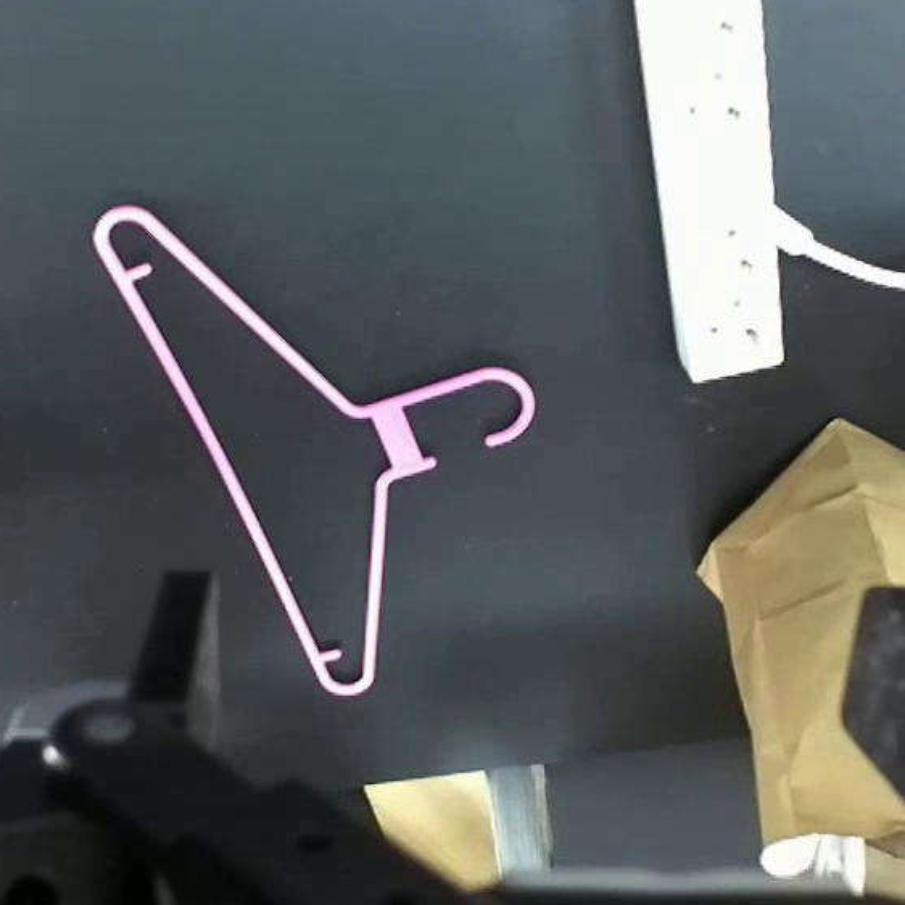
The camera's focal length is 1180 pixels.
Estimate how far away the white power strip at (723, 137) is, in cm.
58.0
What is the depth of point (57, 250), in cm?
66.9
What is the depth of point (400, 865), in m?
0.089
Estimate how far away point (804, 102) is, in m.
0.614
